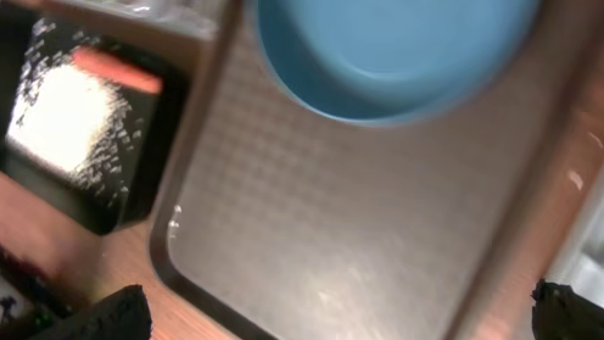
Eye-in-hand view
Query: Tell me how far into the scene the spot at pixel (x=440, y=328) sits, measured from the camera.
1: 17 cm 2: 29 cm
Result: 2
Query: Which is further off, the spot at pixel (x=457, y=324) or the spot at pixel (x=292, y=210)?
1: the spot at pixel (x=457, y=324) 2: the spot at pixel (x=292, y=210)
Result: 2
Query: Which one is closer to the lens, the spot at pixel (x=78, y=241) or the spot at pixel (x=441, y=112), in this image?
1: the spot at pixel (x=78, y=241) 2: the spot at pixel (x=441, y=112)
Result: 2
Query: How far is the spot at pixel (x=91, y=269) from where the picture was taken?
1: 23 cm 2: 46 cm 3: 93 cm 4: 189 cm
Result: 2
Query: what is distance of the spot at pixel (x=212, y=321) to the camera
1: 66 cm 2: 38 cm
Result: 2
